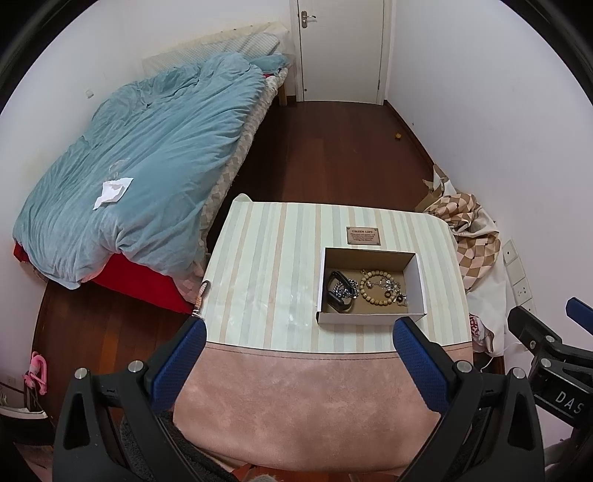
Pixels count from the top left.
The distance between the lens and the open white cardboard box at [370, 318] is three hundred forty-four millimetres.
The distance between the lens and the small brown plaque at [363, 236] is four hundred ninety-six millimetres.
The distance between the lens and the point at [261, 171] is one thousand three hundred fifty-six millimetres.
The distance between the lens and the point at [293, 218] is five hundred thirty-four millimetres.
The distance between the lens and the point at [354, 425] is two hundred eighty-nine millimetres.
